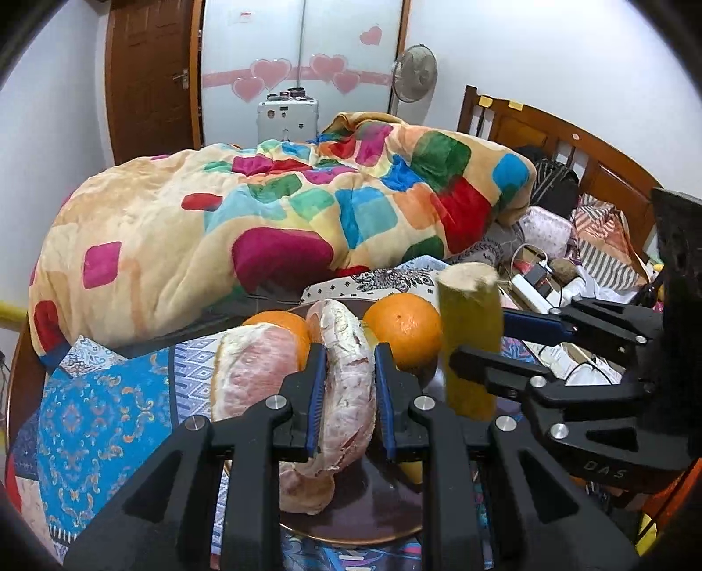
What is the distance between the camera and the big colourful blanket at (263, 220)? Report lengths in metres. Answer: 0.382 metres
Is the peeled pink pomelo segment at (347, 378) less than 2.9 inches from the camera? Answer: No
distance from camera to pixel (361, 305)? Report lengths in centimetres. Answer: 23.9 centimetres
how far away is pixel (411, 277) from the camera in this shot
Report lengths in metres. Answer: 0.290 metres
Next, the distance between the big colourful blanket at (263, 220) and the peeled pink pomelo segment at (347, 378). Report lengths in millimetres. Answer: 334 millimetres
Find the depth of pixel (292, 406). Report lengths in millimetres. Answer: 80 millimetres
